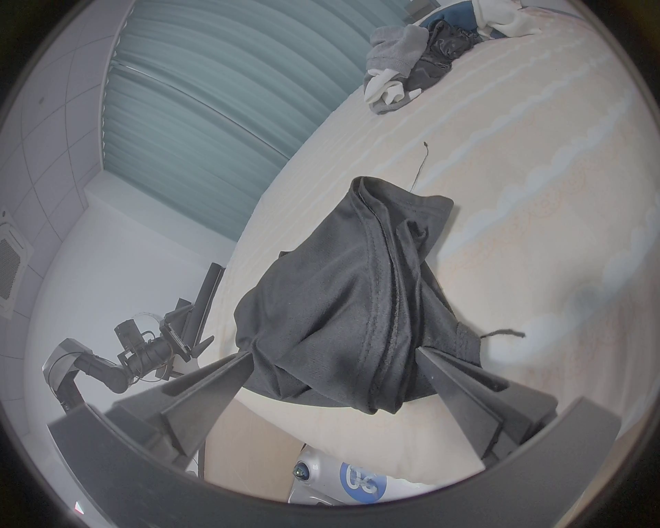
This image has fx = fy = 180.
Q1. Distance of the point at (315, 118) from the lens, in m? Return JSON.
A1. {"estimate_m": 1.221}

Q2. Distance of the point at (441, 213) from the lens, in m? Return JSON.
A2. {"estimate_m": 0.113}

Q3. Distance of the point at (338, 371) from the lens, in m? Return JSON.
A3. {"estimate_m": 0.106}

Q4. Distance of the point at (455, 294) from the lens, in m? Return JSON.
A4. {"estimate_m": 0.091}

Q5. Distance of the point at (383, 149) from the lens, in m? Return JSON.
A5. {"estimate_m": 0.231}

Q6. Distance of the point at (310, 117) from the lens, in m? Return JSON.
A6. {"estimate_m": 1.216}

